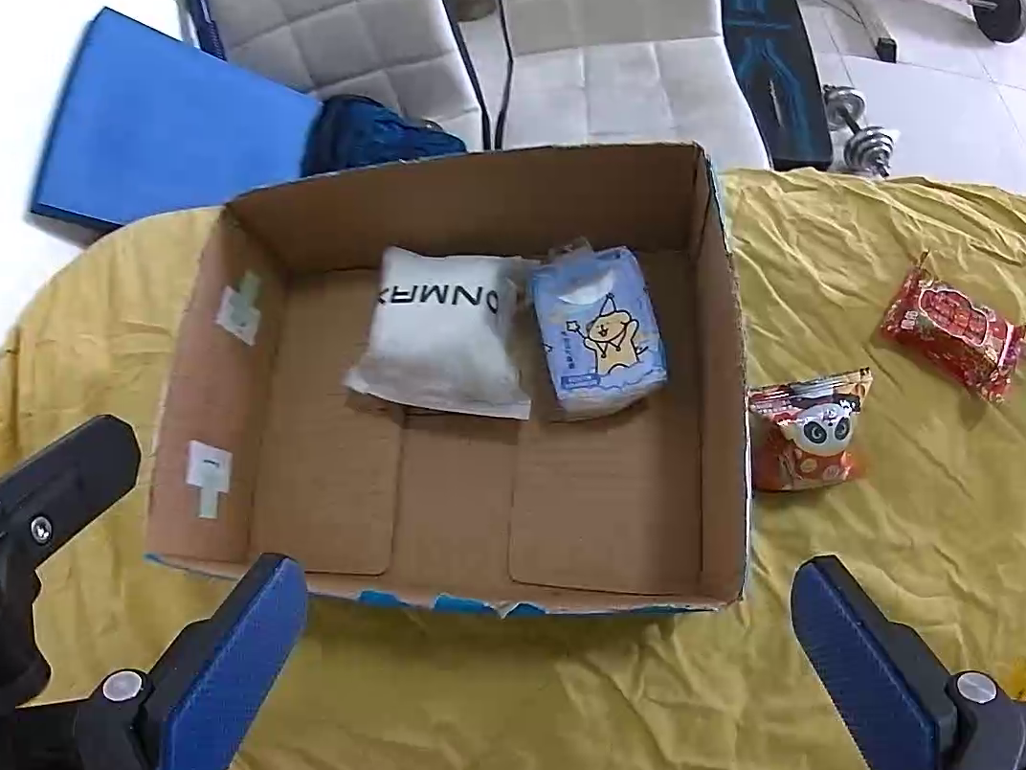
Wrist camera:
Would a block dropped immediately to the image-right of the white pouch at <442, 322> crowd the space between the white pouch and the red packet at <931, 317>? yes
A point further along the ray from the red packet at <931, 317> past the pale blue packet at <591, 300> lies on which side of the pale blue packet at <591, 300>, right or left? left
